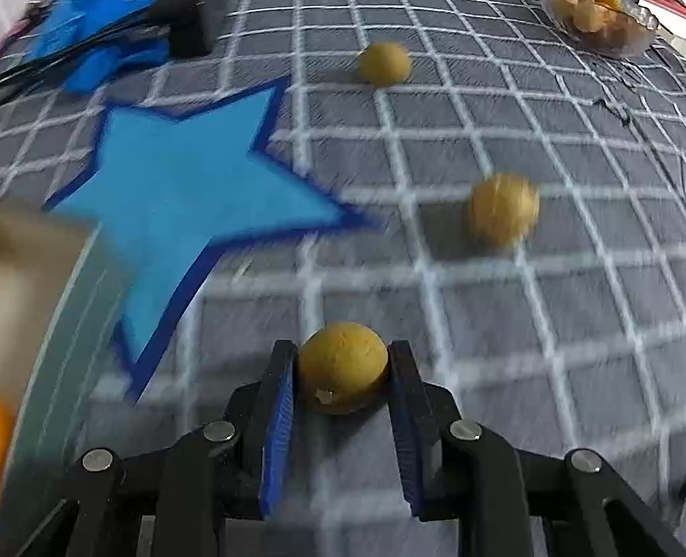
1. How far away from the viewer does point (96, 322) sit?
118 mm
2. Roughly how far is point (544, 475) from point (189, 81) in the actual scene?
243 mm
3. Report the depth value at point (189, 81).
204 mm
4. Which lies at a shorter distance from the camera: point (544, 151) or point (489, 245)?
Point (489, 245)
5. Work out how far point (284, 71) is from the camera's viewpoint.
209 mm
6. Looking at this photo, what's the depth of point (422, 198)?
165 mm
